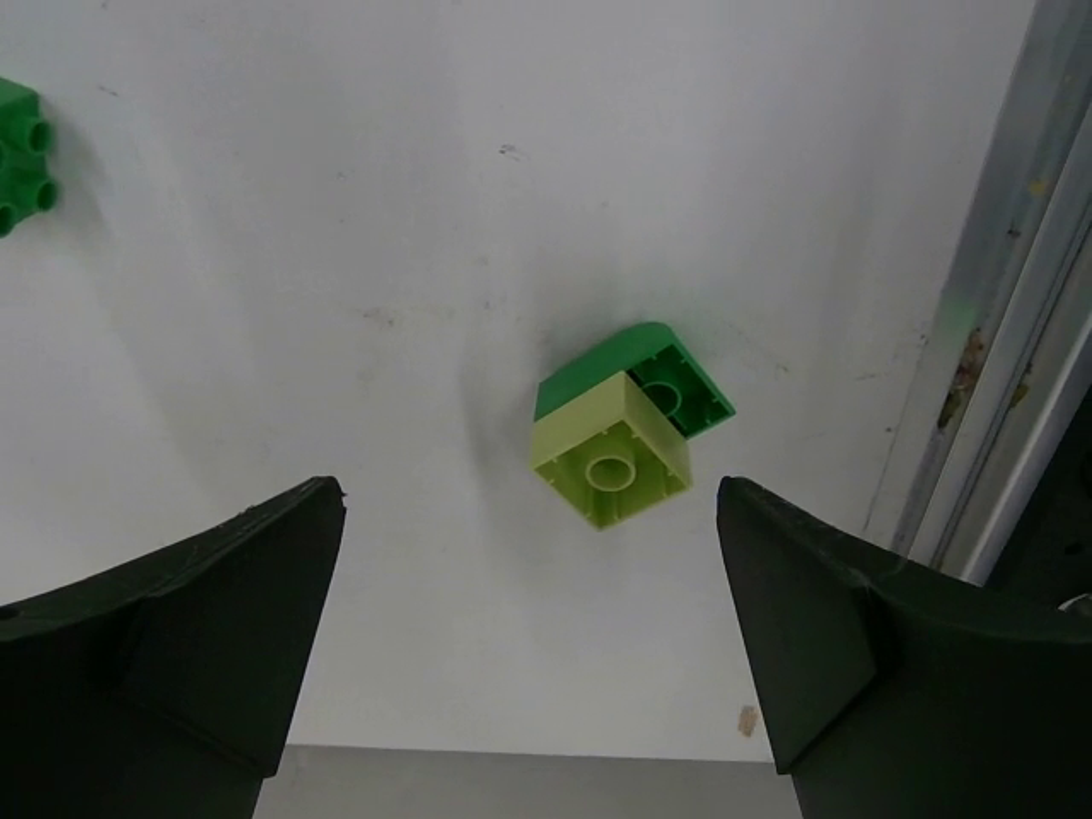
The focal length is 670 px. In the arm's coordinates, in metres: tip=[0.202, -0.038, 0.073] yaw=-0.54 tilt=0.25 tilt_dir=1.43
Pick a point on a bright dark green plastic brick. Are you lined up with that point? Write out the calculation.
Bright dark green plastic brick: at (28, 191)
Where the gripper would land: (552, 342)
Offset right in the picture ~ -0.131 m
Offset up in the picture ~ 0.049 m
Picture right, in the arm's axes = (cos(yaw), sin(yaw)) = (cos(-0.54), sin(-0.54)) = (0.858, -0.514)
Picture up, in the arm's axes = (-sin(yaw), cos(yaw)) = (0.514, 0.858)
Move = offset right * picture right + offset up * picture up = -0.131 * (0.858, -0.514) + 0.049 * (0.514, 0.858) = (-0.087, 0.109) m
Goal = tip + move = (0.202, -0.038) + (-0.087, 0.109) = (0.115, 0.071) m
Distance to move = sqrt((-0.087)**2 + 0.109**2) = 0.139 m
Lined up (within 0.02 m)? 0.139 >= 0.02, so no
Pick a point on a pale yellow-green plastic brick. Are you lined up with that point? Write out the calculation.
Pale yellow-green plastic brick: at (608, 451)
Where the gripper would land: (552, 342)
Offset right in the picture ~ 0.018 m
Offset up in the picture ~ -0.005 m
Picture right, in the arm's axes = (cos(yaw), sin(yaw)) = (cos(-0.54), sin(-0.54)) = (0.858, -0.514)
Picture up, in the arm's axes = (-sin(yaw), cos(yaw)) = (0.514, 0.858)
Move = offset right * picture right + offset up * picture up = 0.018 * (0.858, -0.514) + (-0.005) * (0.514, 0.858) = (0.013, -0.014) m
Goal = tip + move = (0.202, -0.038) + (0.013, -0.014) = (0.215, -0.052) m
Distance to move = sqrt(0.013**2 + (-0.014)**2) = 0.019 m
Lined up (within 0.02 m)? 0.019 < 0.02, so yes
